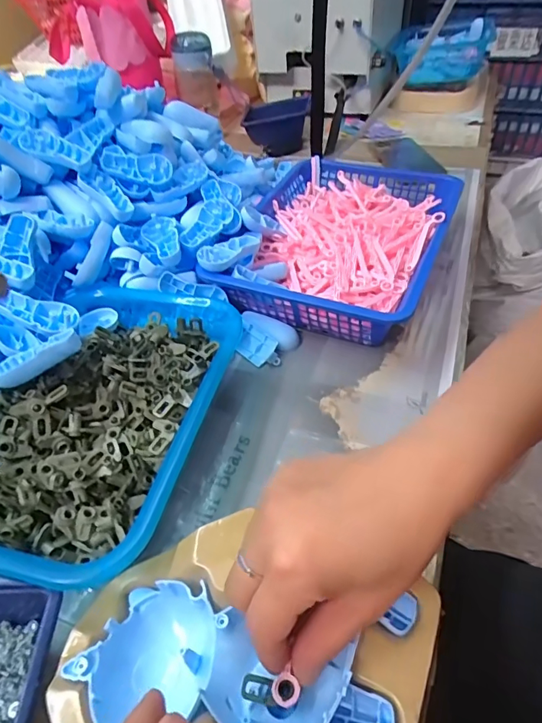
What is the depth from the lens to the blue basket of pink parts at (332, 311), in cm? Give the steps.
Edge pixels: (196, 262), (394, 326)
Actual span across the line of sight ≈ 23.8 cm
Apparent span = √((394 − 196)² + (326 − 262)²) = 208 px
Focal length ≈ 460 px
Depth = focal length × actual span / apparent span = 460 × 23.8 / 208 = 52.6 cm
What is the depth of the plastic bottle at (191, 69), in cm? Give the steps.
Edge pixels: (188, 31), (200, 109)
Actual span across the line of sight ≈ 14.2 cm
Apparent span = √((200 − 188)² + (109 − 31)²) = 79 px
Depth = focal length × actual span / apparent span = 460 × 14.2 / 79 = 82.7 cm
